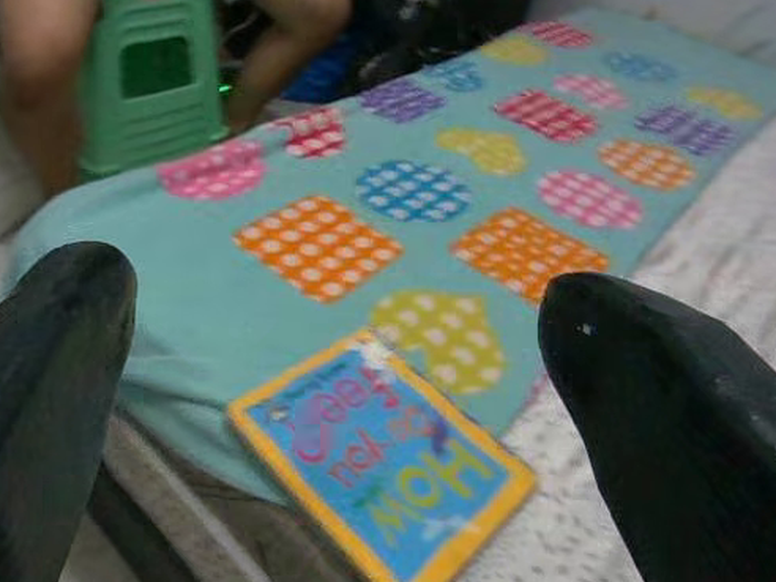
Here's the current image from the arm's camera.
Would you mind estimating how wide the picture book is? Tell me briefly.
18.4 cm wide.
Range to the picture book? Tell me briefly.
I'd estimate 46.9 cm.
